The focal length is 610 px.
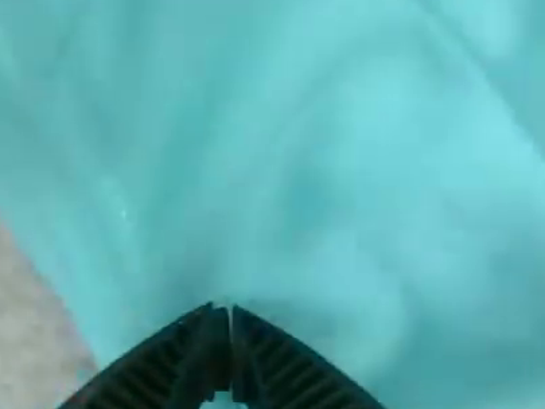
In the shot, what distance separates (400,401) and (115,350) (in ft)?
0.217

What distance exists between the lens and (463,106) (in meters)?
0.108

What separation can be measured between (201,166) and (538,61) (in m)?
0.061

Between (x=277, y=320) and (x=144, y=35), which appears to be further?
(x=277, y=320)

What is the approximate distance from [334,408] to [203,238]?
4.2cm

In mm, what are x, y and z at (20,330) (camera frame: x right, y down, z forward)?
(-58, 29, 138)

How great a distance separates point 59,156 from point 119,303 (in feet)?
0.112

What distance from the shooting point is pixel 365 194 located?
11.5cm

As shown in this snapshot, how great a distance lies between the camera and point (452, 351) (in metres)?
0.129

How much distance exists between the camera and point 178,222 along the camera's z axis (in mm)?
120

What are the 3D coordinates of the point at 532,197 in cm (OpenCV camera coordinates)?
(4.8, -0.1, 11.4)

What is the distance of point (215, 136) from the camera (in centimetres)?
11.2

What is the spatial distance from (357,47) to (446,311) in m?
0.056

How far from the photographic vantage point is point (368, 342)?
12.9 centimetres

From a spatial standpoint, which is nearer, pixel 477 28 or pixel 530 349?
pixel 477 28

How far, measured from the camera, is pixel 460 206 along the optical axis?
0.378 ft

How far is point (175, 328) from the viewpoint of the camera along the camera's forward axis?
0.386 feet

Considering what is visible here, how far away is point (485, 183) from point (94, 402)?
78mm

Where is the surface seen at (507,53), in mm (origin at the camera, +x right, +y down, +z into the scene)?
(39, -25, 105)

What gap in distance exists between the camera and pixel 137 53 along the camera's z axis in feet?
0.356

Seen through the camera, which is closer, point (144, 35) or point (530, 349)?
point (144, 35)
